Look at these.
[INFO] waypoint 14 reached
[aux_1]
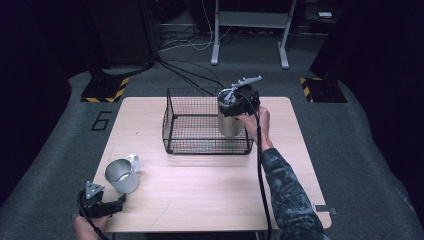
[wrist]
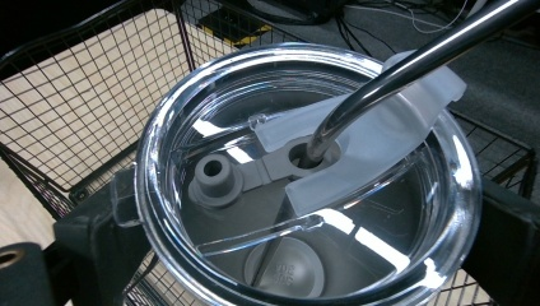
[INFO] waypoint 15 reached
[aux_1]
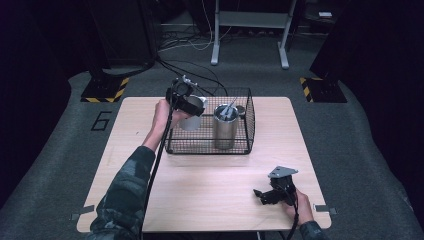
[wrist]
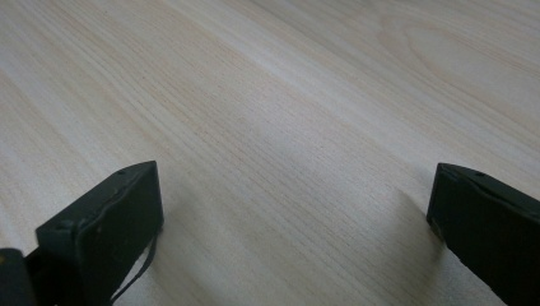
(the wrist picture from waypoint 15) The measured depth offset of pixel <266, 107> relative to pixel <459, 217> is 2 inches.
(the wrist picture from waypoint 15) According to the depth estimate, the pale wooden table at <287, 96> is 5 inches from the camera.
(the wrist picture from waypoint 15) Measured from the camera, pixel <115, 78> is 5 inches away.
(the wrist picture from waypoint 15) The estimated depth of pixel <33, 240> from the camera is 4 inches.
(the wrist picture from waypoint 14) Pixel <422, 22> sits 64 inches from the camera.
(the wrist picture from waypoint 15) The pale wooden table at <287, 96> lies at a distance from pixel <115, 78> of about 3 inches.
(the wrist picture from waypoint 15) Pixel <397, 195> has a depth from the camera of 4 inches.
